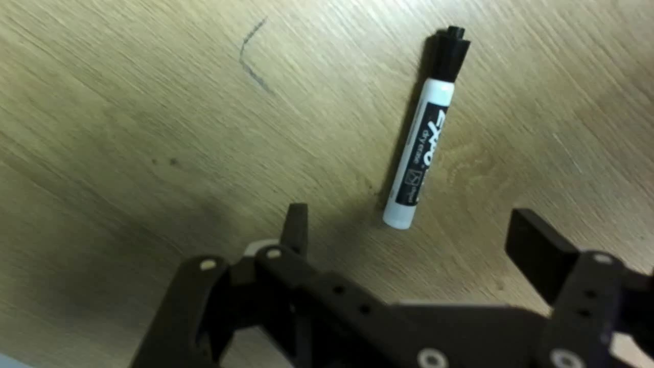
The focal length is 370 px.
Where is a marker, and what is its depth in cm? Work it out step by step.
Position in the image: (450, 47)
Opposite edges: (393, 226), (456, 26)
Size in the image = sqrt((456 - 393)^2 + (226 - 26)^2) = 210 px
True size ≈ 12.4 cm
Distance = focal length * true size / size in the image = 370 * 12.4 / 210 = 21.8 cm
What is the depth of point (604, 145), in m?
0.26
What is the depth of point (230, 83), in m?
0.21
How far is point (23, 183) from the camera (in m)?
0.22
